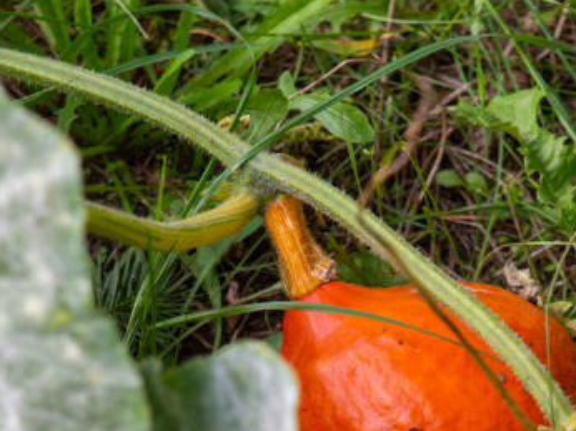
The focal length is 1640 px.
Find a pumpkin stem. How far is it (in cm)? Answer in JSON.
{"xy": [297, 248], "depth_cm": 91.7}
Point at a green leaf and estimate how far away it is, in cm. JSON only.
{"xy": [300, 10], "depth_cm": 100.7}
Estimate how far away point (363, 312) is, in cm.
88.6
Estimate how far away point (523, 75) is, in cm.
108.7
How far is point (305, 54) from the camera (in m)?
1.097
